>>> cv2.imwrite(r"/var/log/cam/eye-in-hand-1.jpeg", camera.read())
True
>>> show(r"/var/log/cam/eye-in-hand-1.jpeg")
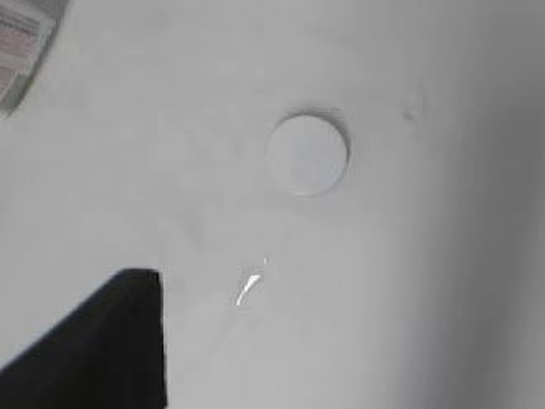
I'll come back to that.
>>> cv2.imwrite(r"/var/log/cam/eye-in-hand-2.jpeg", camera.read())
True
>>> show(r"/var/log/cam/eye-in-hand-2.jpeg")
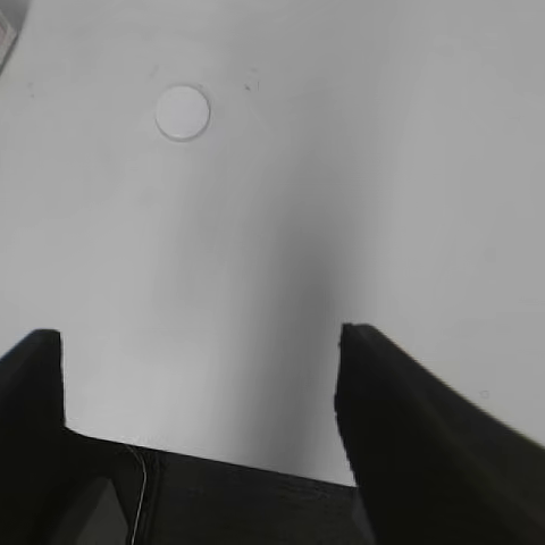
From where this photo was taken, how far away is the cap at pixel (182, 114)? About 0.403 m from the camera.
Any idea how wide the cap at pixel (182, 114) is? Somewhere near 0.040 m.
